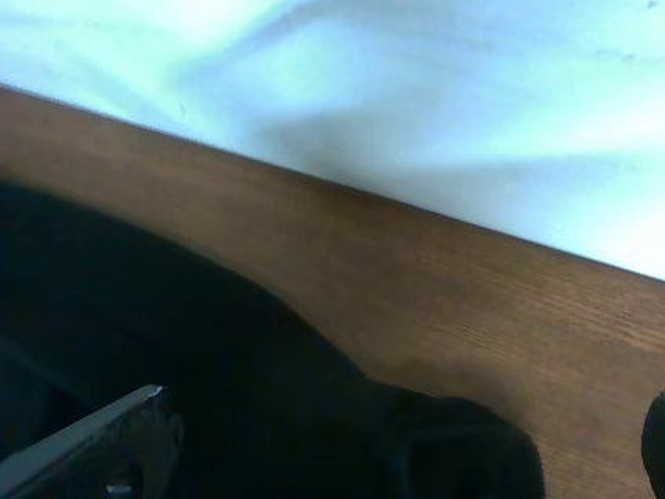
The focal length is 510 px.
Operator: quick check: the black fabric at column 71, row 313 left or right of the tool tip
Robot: Left.
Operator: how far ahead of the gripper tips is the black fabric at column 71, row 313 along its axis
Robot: 0.158 meters.
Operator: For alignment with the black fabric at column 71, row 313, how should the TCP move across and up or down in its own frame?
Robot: Left 0.185 meters, down 0.086 meters.
